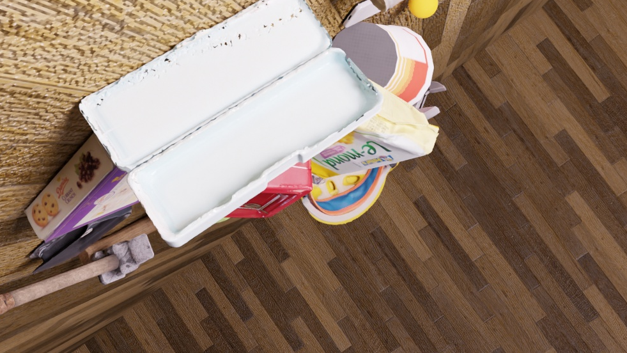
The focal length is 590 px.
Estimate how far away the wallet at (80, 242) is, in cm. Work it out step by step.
Opposite edges: (29, 255), (130, 213)
Real size ≈ 13.9 cm
Apparent size = √((130 − 29)² + (255 − 213)²) = 109 px
Depth = focal length × real size / apparent size = 590 × 13.9 / 109 = 75.2 cm
